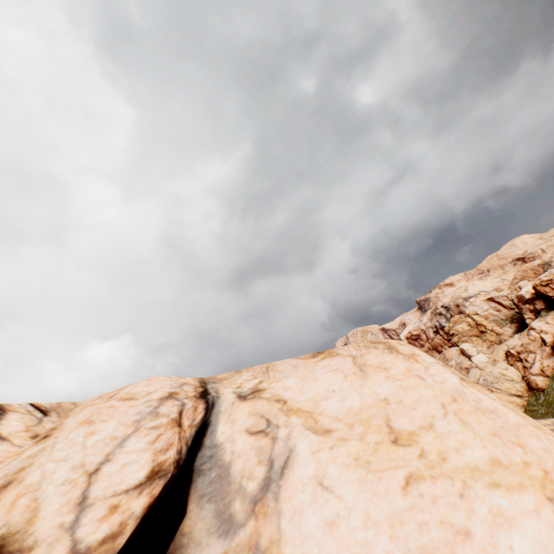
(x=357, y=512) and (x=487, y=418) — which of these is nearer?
(x=357, y=512)

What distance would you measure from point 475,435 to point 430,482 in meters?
1.54

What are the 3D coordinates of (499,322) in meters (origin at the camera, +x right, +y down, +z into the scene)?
(34.38, 7.01, 42.72)

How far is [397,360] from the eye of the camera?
8.27m

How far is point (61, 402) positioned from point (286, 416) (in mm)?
4970

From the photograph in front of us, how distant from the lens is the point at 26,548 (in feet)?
10.2

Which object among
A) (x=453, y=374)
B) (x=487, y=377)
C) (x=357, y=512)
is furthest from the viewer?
(x=487, y=377)

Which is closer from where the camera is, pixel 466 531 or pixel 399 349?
pixel 466 531

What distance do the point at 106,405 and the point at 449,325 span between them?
177ft

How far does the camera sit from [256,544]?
410cm

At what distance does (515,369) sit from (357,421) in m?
41.4

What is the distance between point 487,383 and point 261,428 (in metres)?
39.9

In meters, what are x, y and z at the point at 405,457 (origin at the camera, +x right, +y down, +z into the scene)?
(2.39, 3.35, 5.14)

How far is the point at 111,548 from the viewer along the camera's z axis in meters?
3.31

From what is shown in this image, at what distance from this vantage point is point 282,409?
6.25m

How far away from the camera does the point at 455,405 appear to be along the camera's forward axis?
6.33 m

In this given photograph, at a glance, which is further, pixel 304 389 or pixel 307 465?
pixel 304 389

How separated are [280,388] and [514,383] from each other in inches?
1558

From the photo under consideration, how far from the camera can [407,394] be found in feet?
22.0

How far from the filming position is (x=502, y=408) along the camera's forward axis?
20.6 ft

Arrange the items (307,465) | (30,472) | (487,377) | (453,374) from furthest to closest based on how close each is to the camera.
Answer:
(487,377)
(453,374)
(307,465)
(30,472)

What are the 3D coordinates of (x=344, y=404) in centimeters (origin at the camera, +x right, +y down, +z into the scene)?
(155, 292, 632)

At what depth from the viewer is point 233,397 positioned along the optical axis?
20.9ft
